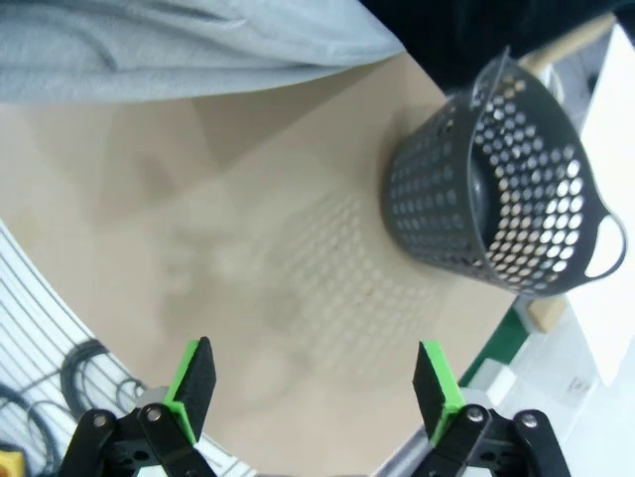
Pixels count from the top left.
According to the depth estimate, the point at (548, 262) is 39.0 centimetres from the camera.
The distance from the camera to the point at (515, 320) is 158.9 centimetres.
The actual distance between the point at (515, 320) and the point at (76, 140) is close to 184.6 centimetres.
